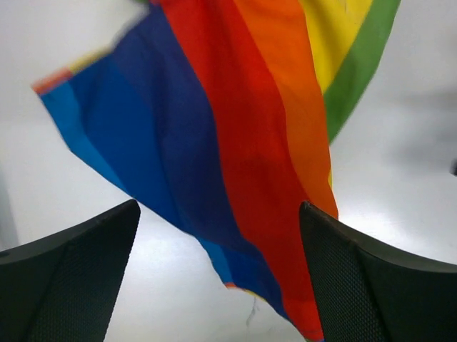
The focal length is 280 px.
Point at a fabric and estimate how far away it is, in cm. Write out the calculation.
Pixel: (202, 117)
Edge pixels: (42, 100), (330, 164)
Size in pixels = sqrt((330 - 42)**2 + (164 - 100)**2) = 295 px
Real size ~ 32.7 cm
Distance = focal length * real size / size in pixels = 280 * 32.7 / 295 = 31.0 cm
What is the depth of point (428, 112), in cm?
34.5
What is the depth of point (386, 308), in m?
0.066
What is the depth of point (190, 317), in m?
0.357
